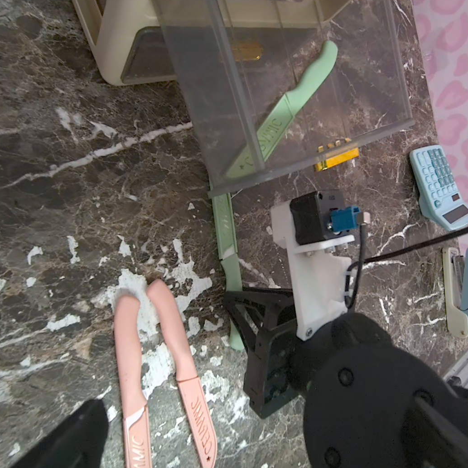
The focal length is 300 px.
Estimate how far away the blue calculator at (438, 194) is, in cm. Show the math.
Real size ≈ 14.7 cm
Opposite edges: (416, 149), (456, 228)
Size in the image = √((456 - 416)² + (228 - 149)²) = 89 px
Depth = focal length · real size / size in the image = 300 · 14.7 / 89 = 49.6 cm
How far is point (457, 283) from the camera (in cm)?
55.7
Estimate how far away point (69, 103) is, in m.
0.24
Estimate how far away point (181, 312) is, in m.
0.28
